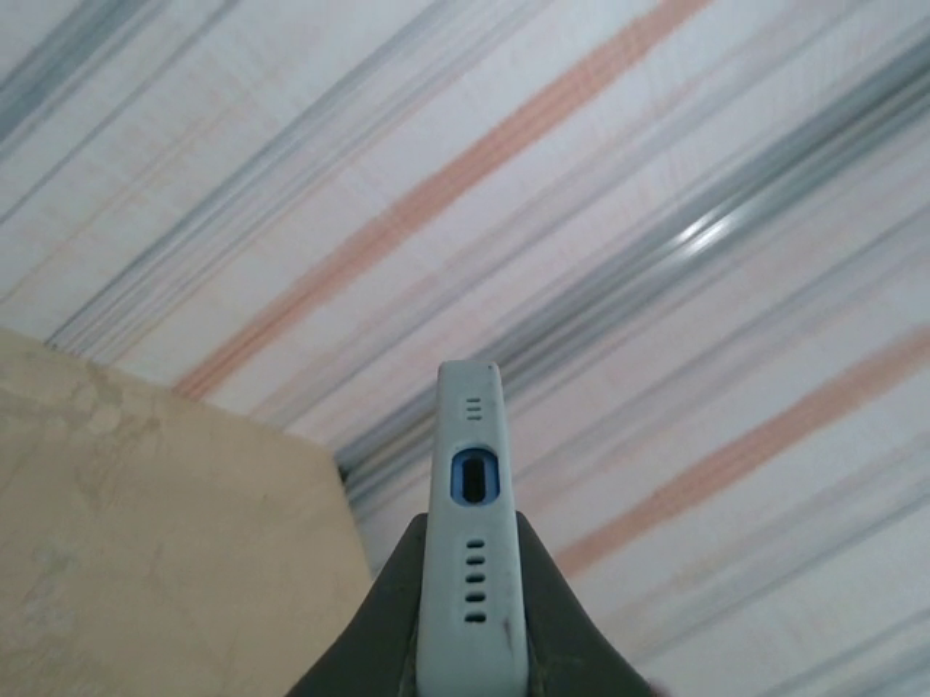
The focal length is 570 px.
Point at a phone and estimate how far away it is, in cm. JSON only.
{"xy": [472, 652], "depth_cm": 6.3}
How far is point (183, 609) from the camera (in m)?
0.434
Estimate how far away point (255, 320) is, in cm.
55.7
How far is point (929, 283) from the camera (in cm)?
59.9
